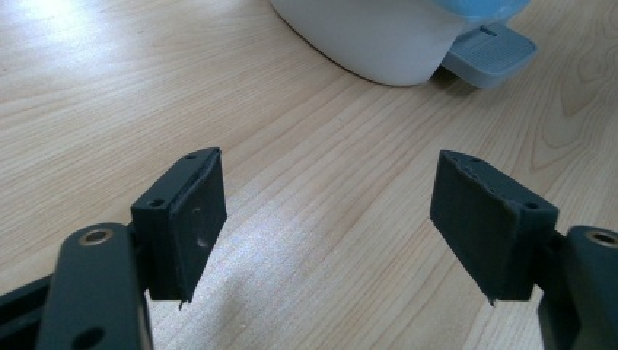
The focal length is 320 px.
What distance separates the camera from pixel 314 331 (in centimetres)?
12.6

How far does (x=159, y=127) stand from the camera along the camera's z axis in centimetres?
17.5

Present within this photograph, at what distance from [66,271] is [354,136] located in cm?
15.4

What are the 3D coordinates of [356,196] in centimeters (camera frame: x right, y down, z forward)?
(2.5, 1.1, 16.5)

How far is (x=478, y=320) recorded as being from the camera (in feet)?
0.447

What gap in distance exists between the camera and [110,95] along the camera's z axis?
184 mm

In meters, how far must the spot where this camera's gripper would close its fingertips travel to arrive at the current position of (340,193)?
0.060

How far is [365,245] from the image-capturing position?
0.491 feet

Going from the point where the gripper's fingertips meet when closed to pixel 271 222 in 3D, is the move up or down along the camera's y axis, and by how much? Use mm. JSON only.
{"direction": "down", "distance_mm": 27}

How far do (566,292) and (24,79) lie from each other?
0.261 m

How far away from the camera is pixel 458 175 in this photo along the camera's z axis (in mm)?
93

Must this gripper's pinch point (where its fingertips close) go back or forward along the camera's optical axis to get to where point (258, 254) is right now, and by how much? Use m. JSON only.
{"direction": "forward", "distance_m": 0.033}

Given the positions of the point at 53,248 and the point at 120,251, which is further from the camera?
the point at 53,248

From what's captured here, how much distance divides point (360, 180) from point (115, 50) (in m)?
0.180

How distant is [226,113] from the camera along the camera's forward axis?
0.187 metres

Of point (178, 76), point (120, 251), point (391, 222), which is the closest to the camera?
point (120, 251)

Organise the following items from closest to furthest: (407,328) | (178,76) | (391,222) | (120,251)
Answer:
(120,251) → (407,328) → (391,222) → (178,76)

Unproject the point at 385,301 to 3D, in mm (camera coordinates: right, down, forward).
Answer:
(33, 54, 136)

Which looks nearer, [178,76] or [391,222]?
[391,222]

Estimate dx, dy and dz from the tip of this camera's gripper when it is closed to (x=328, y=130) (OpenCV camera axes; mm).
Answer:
(7, -22, 81)

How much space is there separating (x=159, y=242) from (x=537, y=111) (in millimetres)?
257

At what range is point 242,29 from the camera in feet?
0.775

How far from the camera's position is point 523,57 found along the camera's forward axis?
0.677 feet

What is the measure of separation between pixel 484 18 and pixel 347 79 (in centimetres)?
8.6

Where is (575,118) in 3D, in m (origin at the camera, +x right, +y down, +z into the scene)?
(0.190, -0.040, 0.225)

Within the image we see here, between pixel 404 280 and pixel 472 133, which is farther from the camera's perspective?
pixel 472 133

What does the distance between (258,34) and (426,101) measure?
0.431 feet
